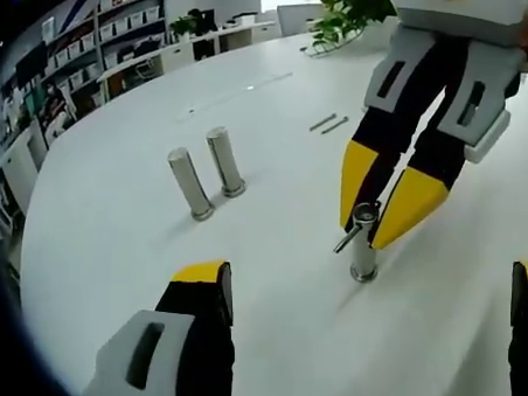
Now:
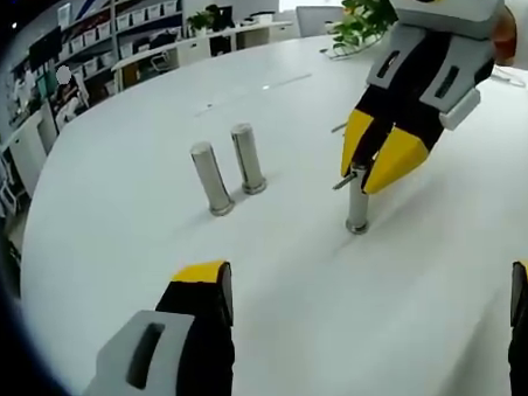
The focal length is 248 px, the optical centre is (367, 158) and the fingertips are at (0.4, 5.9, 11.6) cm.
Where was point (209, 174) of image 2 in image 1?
[188, 180]
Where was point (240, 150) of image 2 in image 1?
[216, 154]
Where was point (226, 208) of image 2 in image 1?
[206, 213]
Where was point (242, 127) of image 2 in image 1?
[217, 131]
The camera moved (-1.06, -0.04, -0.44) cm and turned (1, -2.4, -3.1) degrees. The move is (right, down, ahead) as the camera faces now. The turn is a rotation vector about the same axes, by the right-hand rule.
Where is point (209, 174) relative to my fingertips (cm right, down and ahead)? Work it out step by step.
Same point in image 1: (188, 180)
Lens distortion: too large to triangulate
Depth by eye ~ 17.1 cm
Right of the camera ~ -12.8 cm
Down from the camera ~ 1.3 cm
Offset = (right, down, depth) - fingertips = (-12.8, 1.3, 17.1) - (0.4, 5.9, 11.6) = (-13.2, -4.6, 5.5) cm
Between the fingers? no
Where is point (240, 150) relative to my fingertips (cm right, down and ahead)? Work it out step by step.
Same point in image 1: (216, 154)
Lens distortion: too large to triangulate
Depth by eye ~ 19.3 cm
Right of the camera ~ -10.9 cm
Down from the camera ~ -0.7 cm
Offset = (right, down, depth) - fingertips = (-10.9, -0.7, 19.3) - (0.4, 5.9, 11.6) = (-11.3, -6.6, 7.7) cm
Between the fingers? no
